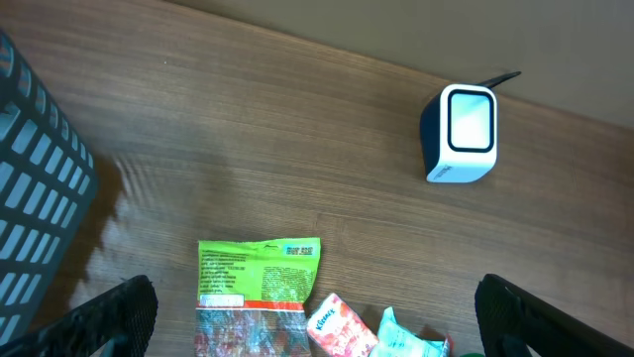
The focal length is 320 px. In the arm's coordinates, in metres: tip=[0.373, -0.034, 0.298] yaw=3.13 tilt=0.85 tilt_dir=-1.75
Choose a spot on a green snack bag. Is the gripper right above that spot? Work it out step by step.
Green snack bag: at (260, 288)
Going straight down, the gripper lands at: (267, 301)
Offset right in the image ≈ -0.010 m
Offset up in the image ≈ 0.014 m
Image right, in the arm's axes = (cos(yaw), sin(yaw)) = (cos(3.13), sin(3.13)) = (-1.000, 0.012)
Image up, in the arm's axes = (-sin(yaw), cos(yaw)) = (-0.012, -1.000)
Move = offset right × image right + offset up × image up = -0.010 × (-1.000, 0.012) + 0.014 × (-0.012, -1.000) = (0.010, -0.014) m
Goal = tip + move = (0.373, -0.034) + (0.010, -0.014) = (0.383, -0.048) m
Distance to move = √(0.010² + (-0.014)²) = 0.017 m
Lined up (within 0.02 m)? 0.017 < 0.02, so yes
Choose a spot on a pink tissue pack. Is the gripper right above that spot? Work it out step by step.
Pink tissue pack: at (340, 327)
Going straight down, the gripper lands at: (267, 301)
Offset right in the image ≈ 0.081 m
Offset up in the image ≈ -0.027 m
Image right, in the arm's axes = (cos(yaw), sin(yaw)) = (cos(3.13), sin(3.13)) = (-1.000, 0.012)
Image up, in the arm's axes = (-sin(yaw), cos(yaw)) = (-0.012, -1.000)
Move = offset right × image right + offset up × image up = 0.081 × (-1.000, 0.012) + (-0.027) × (-0.012, -1.000) = (-0.081, 0.028) m
Goal = tip + move = (0.373, -0.034) + (-0.081, 0.028) = (0.292, -0.006) m
Distance to move = √((-0.081)² + 0.028²) = 0.086 m
Lined up (within 0.02 m)? 0.086 ≥ 0.02, so no
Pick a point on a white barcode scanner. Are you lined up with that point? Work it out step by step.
White barcode scanner: at (461, 134)
Going straight down, the gripper lands at: (267, 301)
Offset right in the image ≈ 0.242 m
Offset up in the image ≈ 0.213 m
Image right, in the arm's axes = (cos(yaw), sin(yaw)) = (cos(3.13), sin(3.13)) = (-1.000, 0.012)
Image up, in the arm's axes = (-sin(yaw), cos(yaw)) = (-0.012, -1.000)
Move = offset right × image right + offset up × image up = 0.242 × (-1.000, 0.012) + 0.213 × (-0.012, -1.000) = (-0.245, -0.210) m
Goal = tip + move = (0.373, -0.034) + (-0.245, -0.210) = (0.128, -0.244) m
Distance to move = √((-0.245)² + (-0.210)²) = 0.323 m
Lined up (within 0.02 m)? 0.323 ≥ 0.02, so no
